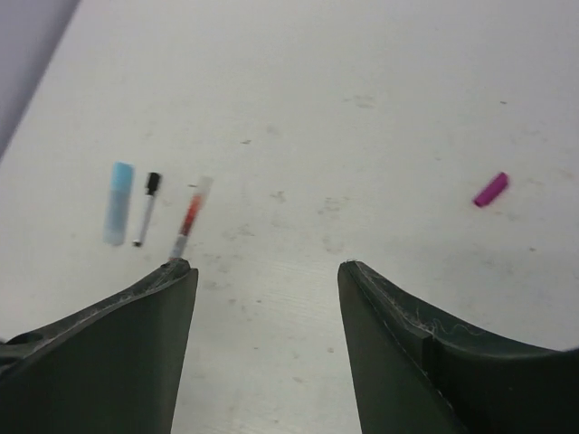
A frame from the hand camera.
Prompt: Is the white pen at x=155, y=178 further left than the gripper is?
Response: yes

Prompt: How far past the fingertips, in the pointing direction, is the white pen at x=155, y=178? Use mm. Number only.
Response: 307

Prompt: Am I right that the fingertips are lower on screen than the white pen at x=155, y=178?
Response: yes

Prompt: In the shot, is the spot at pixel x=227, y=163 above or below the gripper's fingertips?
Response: above

